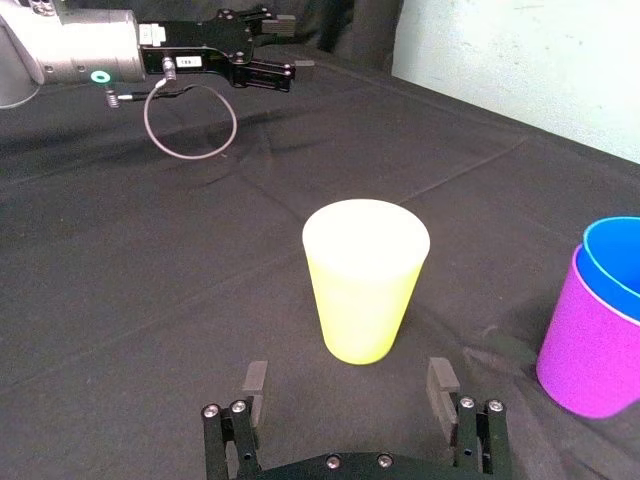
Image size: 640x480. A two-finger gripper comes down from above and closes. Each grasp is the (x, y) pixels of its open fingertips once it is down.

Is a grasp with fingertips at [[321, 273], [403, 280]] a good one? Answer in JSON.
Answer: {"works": false, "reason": "too_narrow"}

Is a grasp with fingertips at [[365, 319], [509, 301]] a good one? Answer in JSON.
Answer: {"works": false, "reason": "finger_hits_object"}

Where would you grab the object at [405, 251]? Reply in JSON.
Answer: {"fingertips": [[285, 271], [441, 283]]}

